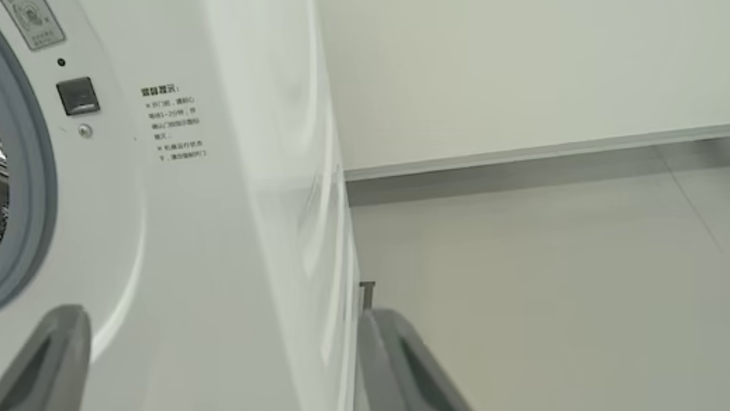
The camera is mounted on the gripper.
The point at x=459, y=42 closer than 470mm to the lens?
nope
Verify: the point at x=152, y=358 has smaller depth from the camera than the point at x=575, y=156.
yep
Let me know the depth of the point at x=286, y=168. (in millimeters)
The photo places the point at x=286, y=168 at a depth of 496mm.
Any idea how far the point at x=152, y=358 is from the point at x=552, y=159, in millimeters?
Taking depth into account, the point at x=152, y=358 and the point at x=552, y=159 are 872mm apart.
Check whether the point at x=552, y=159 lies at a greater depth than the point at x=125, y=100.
yep
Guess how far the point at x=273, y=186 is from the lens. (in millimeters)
The estimated depth of the point at x=273, y=186 from the camera is 450mm.
